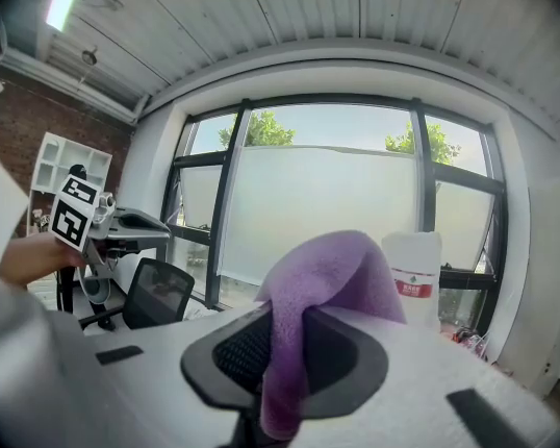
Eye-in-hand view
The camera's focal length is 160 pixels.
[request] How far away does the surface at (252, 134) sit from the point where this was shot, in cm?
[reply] 153.0 centimeters
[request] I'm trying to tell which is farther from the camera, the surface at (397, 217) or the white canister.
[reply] the surface at (397, 217)
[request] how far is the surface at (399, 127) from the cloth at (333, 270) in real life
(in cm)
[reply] 167.5 centimeters
